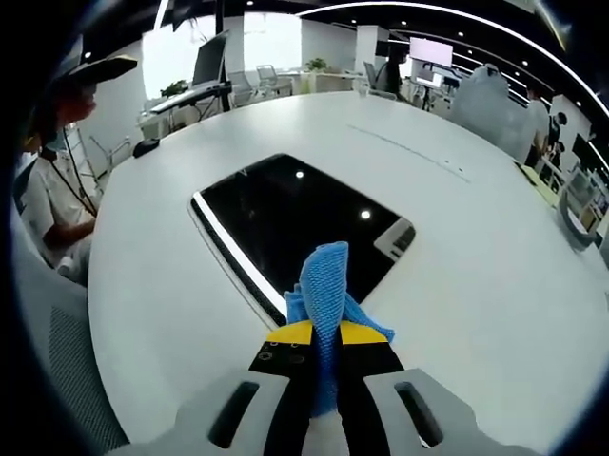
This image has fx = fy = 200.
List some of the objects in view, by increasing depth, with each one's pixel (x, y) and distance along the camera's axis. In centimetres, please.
black glass cooktop: [267, 217], 19.9 cm
office chair: [370, 70], 161.2 cm
office chair: [244, 93], 220.3 cm
office chair: [269, 81], 300.7 cm
green potted plant: [318, 65], 303.6 cm

